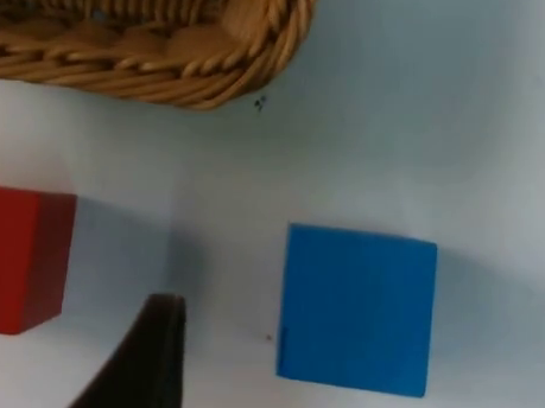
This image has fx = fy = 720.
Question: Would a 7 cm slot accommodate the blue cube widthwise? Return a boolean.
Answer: True

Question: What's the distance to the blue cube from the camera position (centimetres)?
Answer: 23.6 cm

